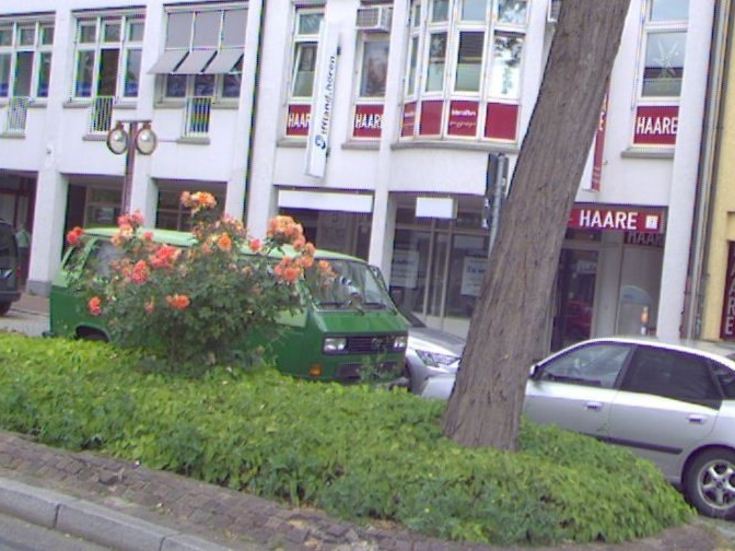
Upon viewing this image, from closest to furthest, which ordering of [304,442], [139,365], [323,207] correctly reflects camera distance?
1. [304,442]
2. [139,365]
3. [323,207]

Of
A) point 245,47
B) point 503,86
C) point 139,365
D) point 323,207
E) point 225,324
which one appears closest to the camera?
point 225,324

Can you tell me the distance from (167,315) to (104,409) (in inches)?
32.0

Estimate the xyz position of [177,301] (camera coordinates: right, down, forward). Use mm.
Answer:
(-1369, 191, 8144)

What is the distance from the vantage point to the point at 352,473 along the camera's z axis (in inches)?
256

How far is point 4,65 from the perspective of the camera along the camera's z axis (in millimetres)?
30485

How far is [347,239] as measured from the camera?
2542cm

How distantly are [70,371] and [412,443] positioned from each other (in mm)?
3137

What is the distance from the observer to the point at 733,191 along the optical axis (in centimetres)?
1720

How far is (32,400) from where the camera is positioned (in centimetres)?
800

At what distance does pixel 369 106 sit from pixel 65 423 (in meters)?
15.4

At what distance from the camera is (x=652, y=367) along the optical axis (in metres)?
9.55

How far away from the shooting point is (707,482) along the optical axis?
913 cm

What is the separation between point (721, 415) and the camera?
8.99 metres

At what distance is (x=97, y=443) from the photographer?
7.52 m

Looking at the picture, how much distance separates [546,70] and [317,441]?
2.76 meters

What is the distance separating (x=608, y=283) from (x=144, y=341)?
48.0 feet

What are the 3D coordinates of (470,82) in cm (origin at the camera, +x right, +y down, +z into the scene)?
(197, -347, 2024)

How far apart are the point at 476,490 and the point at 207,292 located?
2883 mm

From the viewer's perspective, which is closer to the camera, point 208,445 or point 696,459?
point 208,445

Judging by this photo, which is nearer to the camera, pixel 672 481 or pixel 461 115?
pixel 672 481

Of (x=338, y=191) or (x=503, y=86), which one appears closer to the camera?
(x=503, y=86)

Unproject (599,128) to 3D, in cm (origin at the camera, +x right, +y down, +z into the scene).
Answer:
(155, -94, 709)
